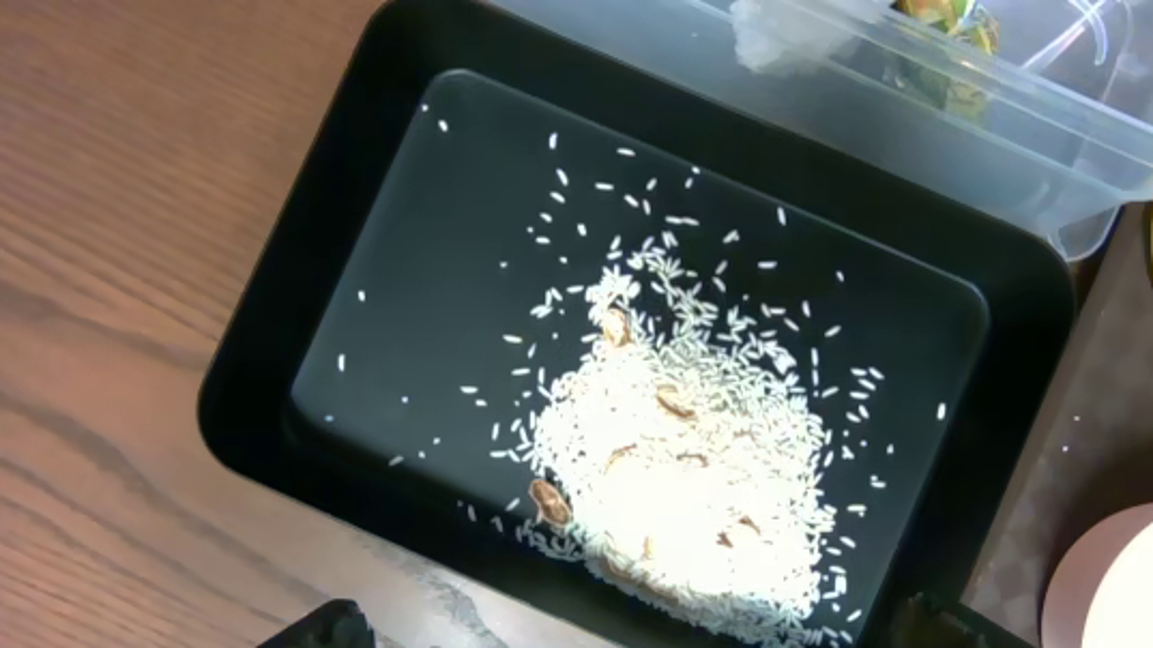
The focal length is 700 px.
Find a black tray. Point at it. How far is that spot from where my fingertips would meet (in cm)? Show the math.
Where the fingertips would meet: pixel (621, 634), depth ≈ 9.5 cm
Black tray: pixel (950, 307), depth ≈ 28.0 cm
Forward = object depth - fingertip depth = 28.0 - 9.5 = 18.5 cm
Right of the fingertips ≈ 13.1 cm
Down from the fingertips ≈ -6.6 cm
Total distance = sqrt(forward^2 + right^2 + down^2) = sqrt(18.5^2 + 13.1^2 + (-6.6)^2) = 23.6 cm
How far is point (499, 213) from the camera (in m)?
0.283
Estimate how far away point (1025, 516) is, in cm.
27.6
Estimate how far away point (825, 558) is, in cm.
27.6
